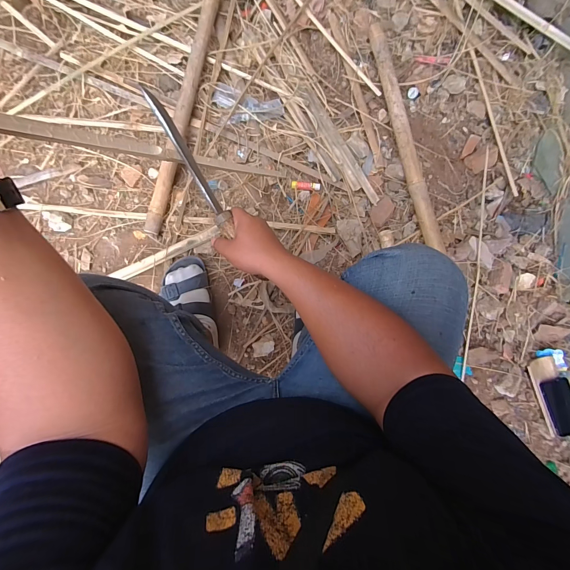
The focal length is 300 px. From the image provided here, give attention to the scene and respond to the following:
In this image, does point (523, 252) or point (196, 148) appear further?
point (523, 252)

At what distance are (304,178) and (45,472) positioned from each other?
73.6 centimetres

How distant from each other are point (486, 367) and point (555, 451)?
28.8cm

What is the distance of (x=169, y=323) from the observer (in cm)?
39.1

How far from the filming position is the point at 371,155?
30.66 inches

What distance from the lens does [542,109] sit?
0.813 metres

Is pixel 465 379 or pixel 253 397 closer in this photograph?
pixel 253 397

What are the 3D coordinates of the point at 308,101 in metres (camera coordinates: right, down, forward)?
(0.060, -0.467, 0.752)

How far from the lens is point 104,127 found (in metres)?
0.727

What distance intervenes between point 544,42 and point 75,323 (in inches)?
48.34

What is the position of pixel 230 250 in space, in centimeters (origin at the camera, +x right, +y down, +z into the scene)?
(-7.8, -5.1, 43.9)

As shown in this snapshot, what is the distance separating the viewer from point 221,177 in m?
0.763

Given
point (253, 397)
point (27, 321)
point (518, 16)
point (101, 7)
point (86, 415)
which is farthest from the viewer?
point (518, 16)

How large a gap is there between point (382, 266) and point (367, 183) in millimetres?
435

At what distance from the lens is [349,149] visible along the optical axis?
779 mm

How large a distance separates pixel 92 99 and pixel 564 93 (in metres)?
1.231

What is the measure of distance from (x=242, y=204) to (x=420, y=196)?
447 millimetres

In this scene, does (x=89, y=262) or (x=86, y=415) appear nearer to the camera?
(x=86, y=415)

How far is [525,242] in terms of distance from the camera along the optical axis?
818 mm

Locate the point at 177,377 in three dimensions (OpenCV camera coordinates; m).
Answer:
(-0.130, 0.113, 0.378)

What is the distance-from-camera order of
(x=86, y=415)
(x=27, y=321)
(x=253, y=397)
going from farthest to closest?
(x=253, y=397)
(x=86, y=415)
(x=27, y=321)

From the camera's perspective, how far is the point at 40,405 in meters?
0.248

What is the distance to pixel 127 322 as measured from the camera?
0.347m
